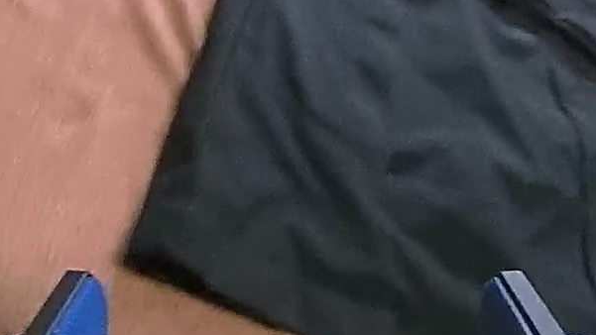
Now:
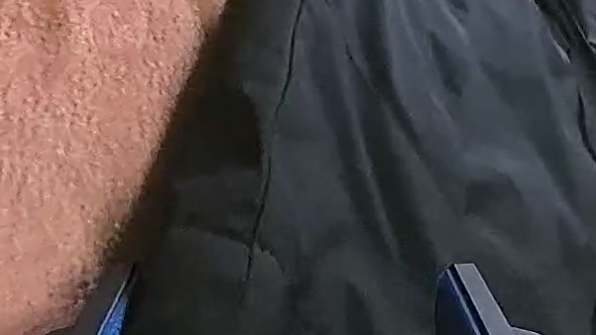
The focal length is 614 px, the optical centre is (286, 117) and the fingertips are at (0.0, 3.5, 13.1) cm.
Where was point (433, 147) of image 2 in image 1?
[354, 134]
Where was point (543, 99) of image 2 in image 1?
[481, 78]
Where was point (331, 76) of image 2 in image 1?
[256, 106]
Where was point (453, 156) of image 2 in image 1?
[376, 137]
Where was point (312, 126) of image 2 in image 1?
[240, 138]
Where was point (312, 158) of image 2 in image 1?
[241, 155]
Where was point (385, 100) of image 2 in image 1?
[304, 112]
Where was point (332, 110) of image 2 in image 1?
[258, 127]
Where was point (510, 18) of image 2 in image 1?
[445, 24]
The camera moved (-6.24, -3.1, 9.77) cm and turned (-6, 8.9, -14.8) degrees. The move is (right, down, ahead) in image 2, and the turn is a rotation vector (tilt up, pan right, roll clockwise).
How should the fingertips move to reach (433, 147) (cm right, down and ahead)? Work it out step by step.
In image 1: (354, 134)
Lens distortion: small
With the camera's turn undone = (354, 134) rotated by (6, -8.9, 14.8) degrees = (261, 75)
Shift in x = 261 − 433 = -172 px
Pixels from centre = 261 − 286 = -25 px
Depth = (focal length × move right − pixels from centre × move ahead) ÷ shift = (614 × (-6.24) − (-25) × 9.77) ÷ (-172) = (-3831.36 − (-244.25)) ÷ (-172) = -3587.11 ÷ (-172) = 20.9 cm
Right of the camera = (x − centre x) × depth ÷ focal length = (433 − 286) × 20.9 ÷ 614 = 5.0 cm
Down from the camera = (y − centre y) × depth ÷ focal length = (147 − 117) × 20.9 ÷ 614 = 1.0 cm
From the fingertips = (right, down, depth) − fingertips = (5.0, 1.0, 20.9) − (0.0, 3.5, 13.1) = (5.0, -2.5, 7.8) cm
Between the fingers? no
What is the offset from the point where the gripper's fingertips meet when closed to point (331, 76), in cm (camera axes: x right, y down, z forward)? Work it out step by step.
In image 1: (256, 106)
Lens distortion: small
With the camera's turn undone = (256, 106) rotated by (6, -8.9, 14.8) degrees = (172, 21)
Shift in x = 172 − 331 = -159 px
Pixels from centre = 172 − 286 = -114 px
Depth = (focal length × move right − pixels from centre × move ahead) ÷ shift = (614 × (-6.24) − (-114) × 9.77) ÷ (-159) = (-3831.36 − (-1113.78)) ÷ (-159) = -2717.58 ÷ (-159) = 17.1 cm
Right of the camera = (x − centre x) × depth ÷ focal length = (331 − 286) × 17.1 ÷ 614 = 1.3 cm
Down from the camera = (y − centre y) × depth ÷ focal length = (76 − 117) × 17.1 ÷ 614 = -1.1 cm
From the fingertips = (right, down, depth) − fingertips = (1.3, -1.1, 17.1) − (0.0, 3.5, 13.1) = (1.3, -4.6, 4.0) cm
Between the fingers? no
